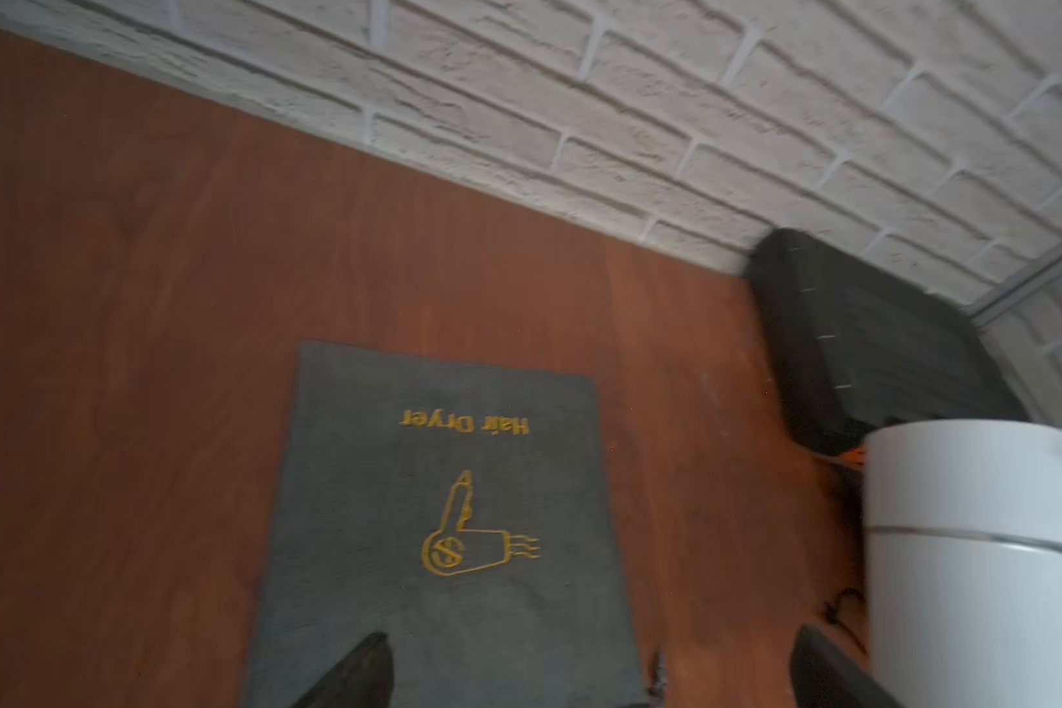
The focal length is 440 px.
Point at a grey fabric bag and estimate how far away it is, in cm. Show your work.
Location: (444, 533)
Opposite edges: (270, 547), (626, 594)
Size in the image = √((626 − 270)² + (594 − 547)²) = 359 px
Real size ≈ 21.3 cm
Depth = focal length × real size / size in the image = 440 × 21.3 / 359 = 26.1 cm
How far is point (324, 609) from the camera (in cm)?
23.2
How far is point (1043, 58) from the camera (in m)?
0.439
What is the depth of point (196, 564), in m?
0.222
